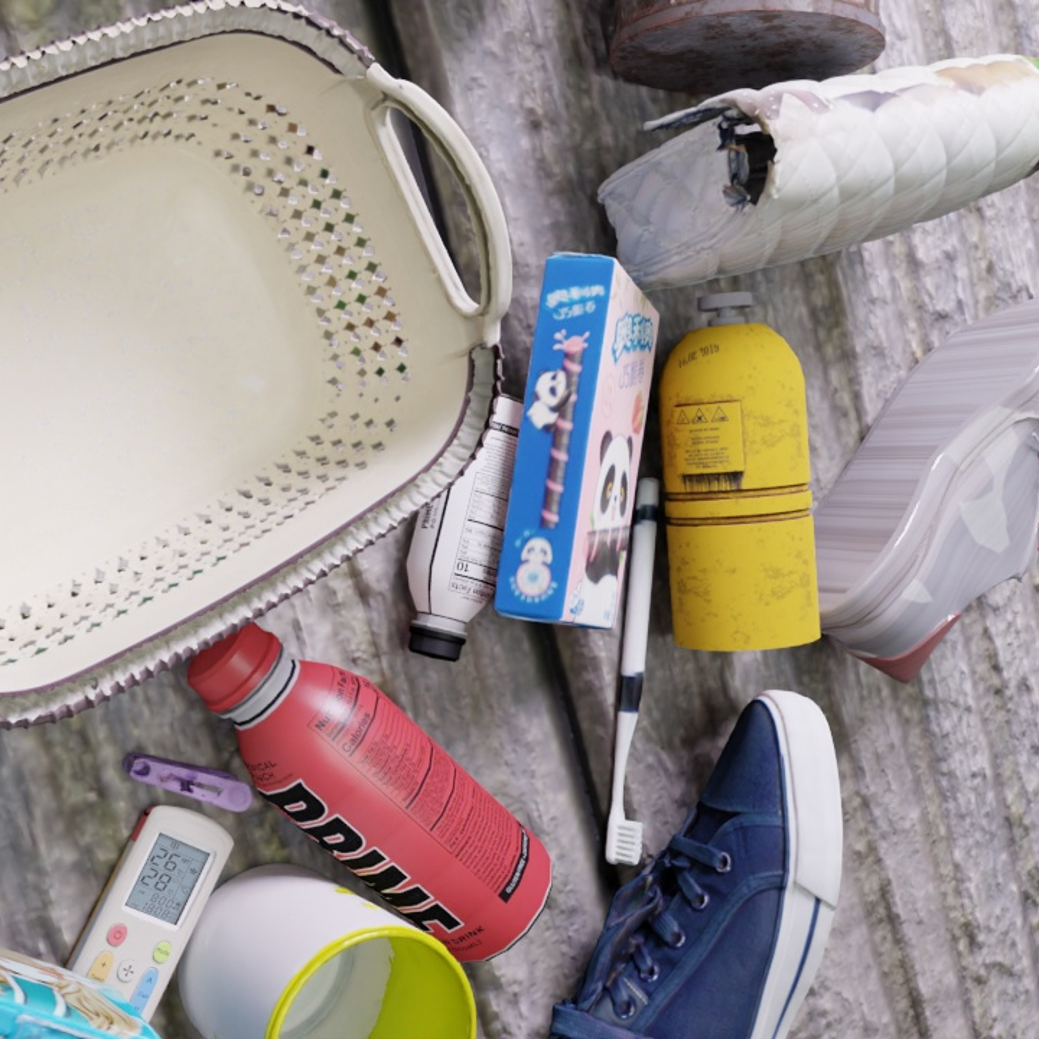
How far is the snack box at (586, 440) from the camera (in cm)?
58.3
